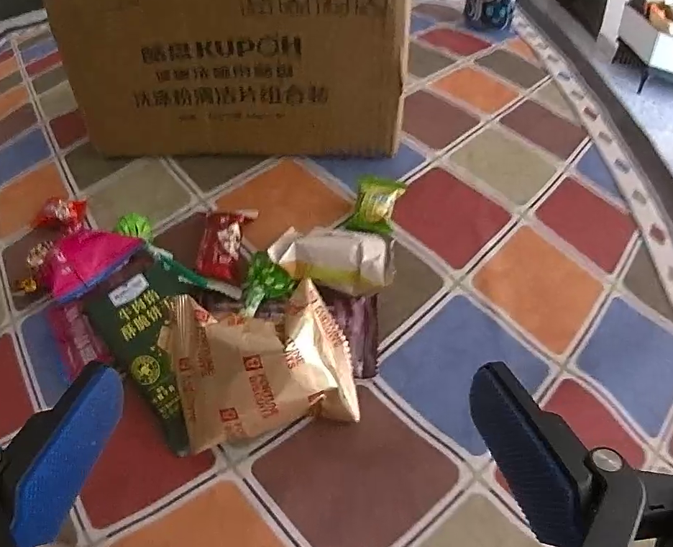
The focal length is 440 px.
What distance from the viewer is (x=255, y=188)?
0.948 ft

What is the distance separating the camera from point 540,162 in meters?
0.31

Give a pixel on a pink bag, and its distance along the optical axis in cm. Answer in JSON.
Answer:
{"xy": [89, 260], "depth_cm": 20.5}

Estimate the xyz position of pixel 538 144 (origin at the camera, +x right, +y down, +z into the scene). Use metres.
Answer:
(0.165, -0.100, 0.322)

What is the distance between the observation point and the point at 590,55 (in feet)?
6.78

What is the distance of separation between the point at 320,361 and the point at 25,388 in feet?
0.55

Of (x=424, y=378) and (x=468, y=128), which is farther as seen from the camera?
(x=468, y=128)

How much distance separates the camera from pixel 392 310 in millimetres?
233

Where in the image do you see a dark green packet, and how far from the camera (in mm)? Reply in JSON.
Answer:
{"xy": [145, 336], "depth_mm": 195}

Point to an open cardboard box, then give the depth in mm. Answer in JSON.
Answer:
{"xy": [239, 42], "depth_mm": 230}

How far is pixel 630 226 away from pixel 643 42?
2261 mm

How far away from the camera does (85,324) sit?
8.08 inches

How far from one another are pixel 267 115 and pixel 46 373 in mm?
211

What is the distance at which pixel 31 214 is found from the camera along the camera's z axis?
0.912ft

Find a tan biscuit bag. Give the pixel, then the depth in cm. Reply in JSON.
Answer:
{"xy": [268, 373], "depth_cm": 16.5}

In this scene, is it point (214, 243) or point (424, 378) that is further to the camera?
point (214, 243)

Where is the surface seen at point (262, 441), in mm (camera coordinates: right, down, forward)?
(-32, 76, 188)

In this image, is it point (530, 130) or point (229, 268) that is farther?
point (530, 130)

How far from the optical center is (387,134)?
28.5 cm

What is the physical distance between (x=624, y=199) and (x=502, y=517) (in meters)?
0.25

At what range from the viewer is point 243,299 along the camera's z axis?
8.99 inches
